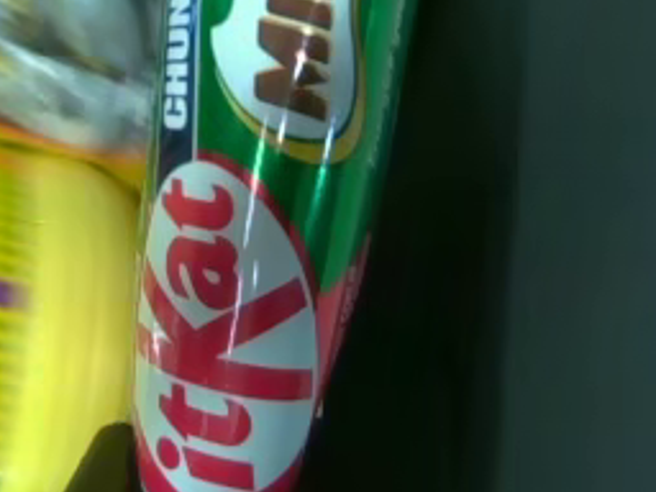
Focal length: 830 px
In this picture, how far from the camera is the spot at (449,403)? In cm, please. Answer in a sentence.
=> From the viewpoint of this photo, the spot at (449,403) is 22.7 cm away.
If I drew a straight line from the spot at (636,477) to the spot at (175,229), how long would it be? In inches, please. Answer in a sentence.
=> Measured point to point, the spot at (636,477) and the spot at (175,229) are 8.9 in apart.
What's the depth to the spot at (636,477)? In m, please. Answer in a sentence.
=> The depth of the spot at (636,477) is 0.263 m.
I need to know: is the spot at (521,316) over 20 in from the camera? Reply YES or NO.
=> NO
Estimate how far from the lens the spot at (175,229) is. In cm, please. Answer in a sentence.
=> Looking through the camera, the spot at (175,229) is about 7.1 cm away.
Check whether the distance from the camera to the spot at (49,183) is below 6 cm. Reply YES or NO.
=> NO
